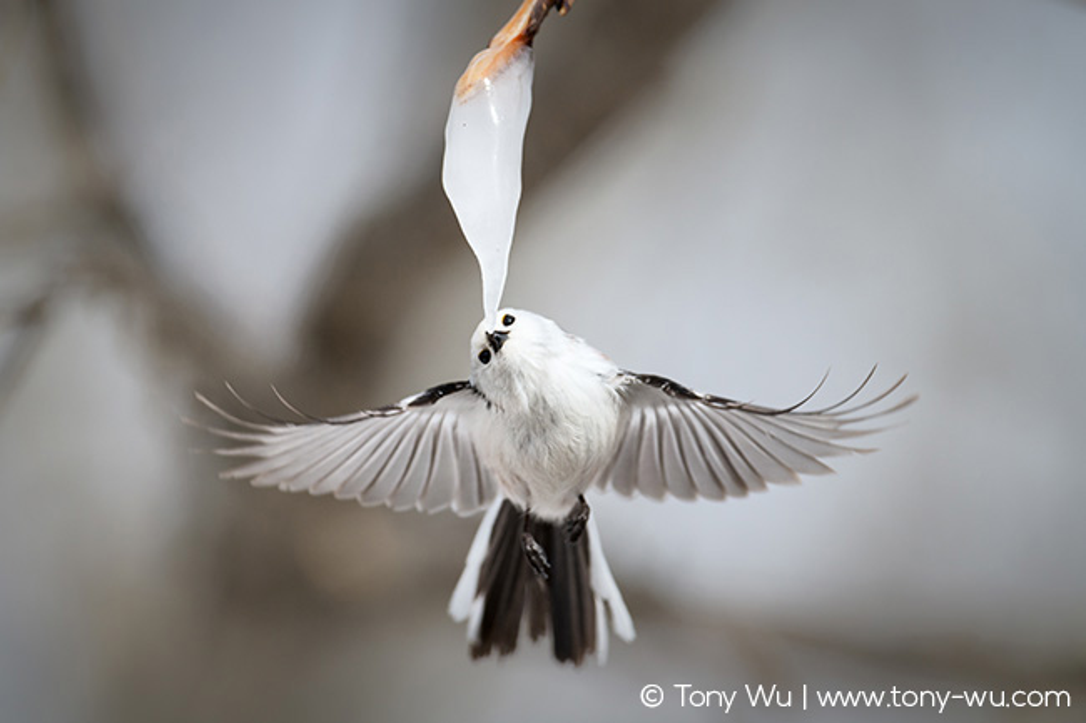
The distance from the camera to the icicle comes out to 234 millimetres.
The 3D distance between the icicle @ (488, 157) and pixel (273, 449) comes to 101 millimetres.
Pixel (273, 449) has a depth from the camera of 292 millimetres.
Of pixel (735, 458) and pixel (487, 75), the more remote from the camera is pixel (735, 458).
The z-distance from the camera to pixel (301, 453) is 294 millimetres.
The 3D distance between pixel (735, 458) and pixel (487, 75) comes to 119 millimetres.
